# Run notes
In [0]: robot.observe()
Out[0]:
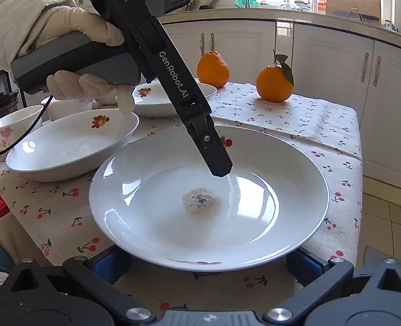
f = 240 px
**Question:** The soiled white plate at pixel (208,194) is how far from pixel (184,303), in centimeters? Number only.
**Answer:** 9.0

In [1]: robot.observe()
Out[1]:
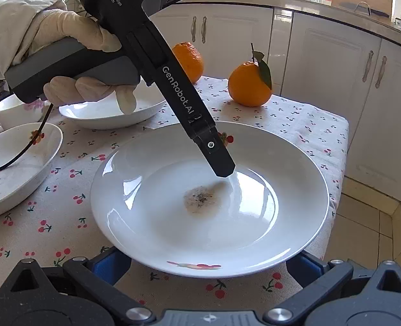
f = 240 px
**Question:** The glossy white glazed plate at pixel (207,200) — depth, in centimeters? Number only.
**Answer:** 17.1

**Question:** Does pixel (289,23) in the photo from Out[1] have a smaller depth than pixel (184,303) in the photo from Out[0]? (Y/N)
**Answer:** N

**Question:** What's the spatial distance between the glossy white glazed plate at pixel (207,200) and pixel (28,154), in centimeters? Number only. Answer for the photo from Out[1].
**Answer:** 25.4

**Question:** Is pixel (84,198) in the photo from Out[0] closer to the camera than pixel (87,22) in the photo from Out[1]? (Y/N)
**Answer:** N

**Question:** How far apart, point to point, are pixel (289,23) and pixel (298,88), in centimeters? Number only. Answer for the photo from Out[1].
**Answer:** 29.6

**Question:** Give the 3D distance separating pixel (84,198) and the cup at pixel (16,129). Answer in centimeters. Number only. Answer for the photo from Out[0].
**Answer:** 20.8

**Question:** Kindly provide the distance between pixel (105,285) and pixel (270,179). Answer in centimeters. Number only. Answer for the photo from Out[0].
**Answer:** 15.9

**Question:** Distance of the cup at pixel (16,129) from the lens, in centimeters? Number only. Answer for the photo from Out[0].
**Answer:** 28.3

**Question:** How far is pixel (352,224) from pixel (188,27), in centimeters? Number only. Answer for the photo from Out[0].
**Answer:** 133.4

